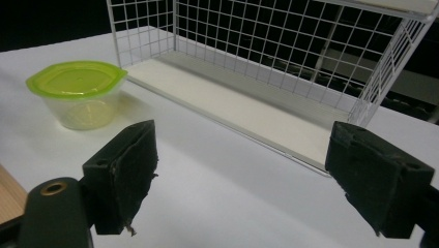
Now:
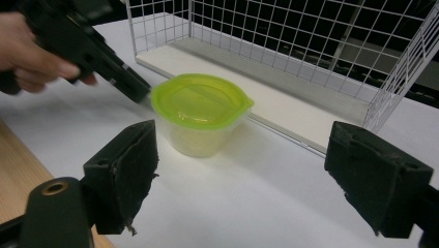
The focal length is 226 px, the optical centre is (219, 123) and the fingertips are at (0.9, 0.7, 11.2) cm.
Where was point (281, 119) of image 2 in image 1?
[265, 130]
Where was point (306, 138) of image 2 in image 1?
[290, 149]
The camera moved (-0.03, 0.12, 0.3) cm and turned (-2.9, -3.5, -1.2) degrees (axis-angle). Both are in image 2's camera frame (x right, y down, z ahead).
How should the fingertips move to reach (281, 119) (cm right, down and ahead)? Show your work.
Same point in image 1: (265, 130)
Lens distortion: small
With the camera's turn undone = (265, 130) rotated by (2.9, 3.5, 1.2) degrees = (280, 120)
Parallax in x = 280 - 281 = -1 px, too small to triangulate
Depth ~ 31.6 cm
Right of the camera = (x - centre x) * depth / focal length = (281 - 219) * 31.6 / 226 = 8.7 cm
Down from the camera = (y - centre y) * depth / focal length = (119 - 123) * 31.6 / 226 = -0.6 cm
From the fingertips = (right, down, depth) - fingertips = (8.7, -0.6, 31.6) - (0.9, 0.7, 11.2) = (7.8, -1.3, 20.4) cm
Is that point where the fingertips would close? no
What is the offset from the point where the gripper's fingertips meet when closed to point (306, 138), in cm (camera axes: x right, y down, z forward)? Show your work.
Same point in image 1: (290, 149)
Lens distortion: small
With the camera's turn undone = (290, 149) rotated by (2.9, 3.5, 1.2) degrees = (305, 140)
Parallax in y = 140 - 138 = 2 px, too small to triangulate
Depth ~ 29.0 cm
Right of the camera ~ 11.3 cm
Down from the camera ~ 2.0 cm
From the fingertips = (right, down, depth) - fingertips = (11.3, 2.0, 29.0) - (0.9, 0.7, 11.2) = (10.4, 1.3, 17.8) cm
Is that point where the fingertips would close? no
